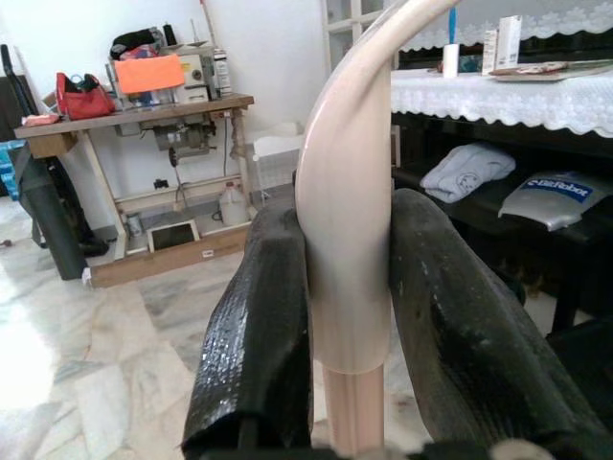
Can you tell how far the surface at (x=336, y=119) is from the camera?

7 cm

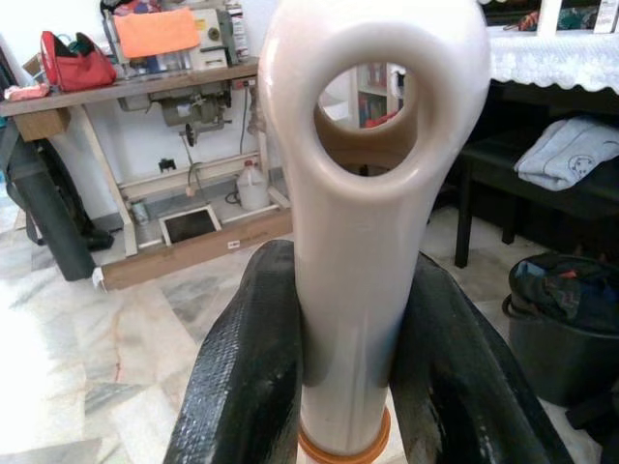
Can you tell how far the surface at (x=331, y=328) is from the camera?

7 cm

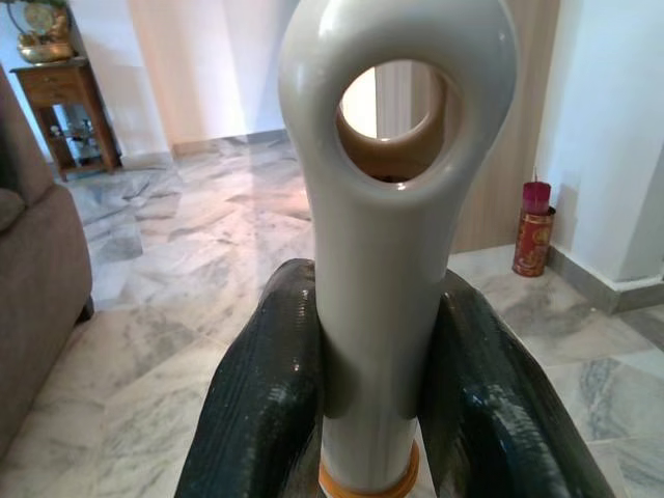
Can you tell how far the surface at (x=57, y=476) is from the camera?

92 cm

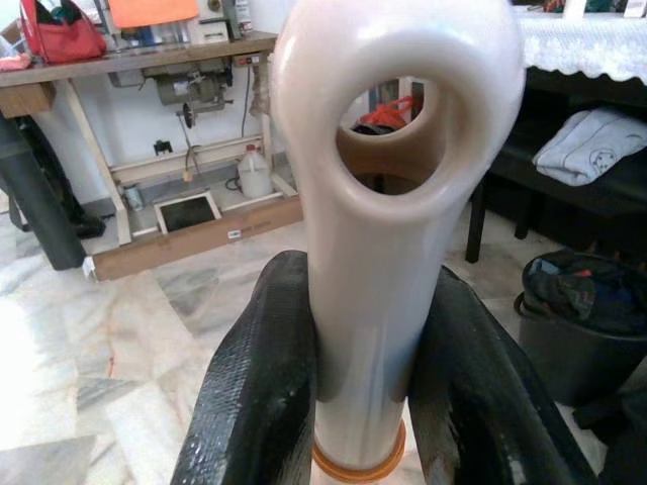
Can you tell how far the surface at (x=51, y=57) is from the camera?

127 cm

